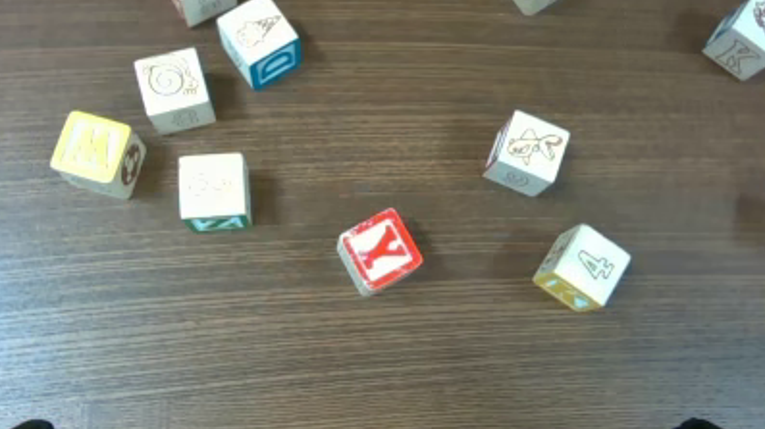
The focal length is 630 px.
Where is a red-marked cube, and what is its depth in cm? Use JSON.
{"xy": [376, 247], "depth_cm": 29.1}
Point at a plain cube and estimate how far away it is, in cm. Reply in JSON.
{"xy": [261, 41], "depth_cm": 30.9}
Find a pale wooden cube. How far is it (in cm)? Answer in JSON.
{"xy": [752, 35], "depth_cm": 33.8}
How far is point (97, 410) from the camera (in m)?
0.293
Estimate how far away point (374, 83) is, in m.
0.343
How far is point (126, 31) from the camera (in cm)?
33.7
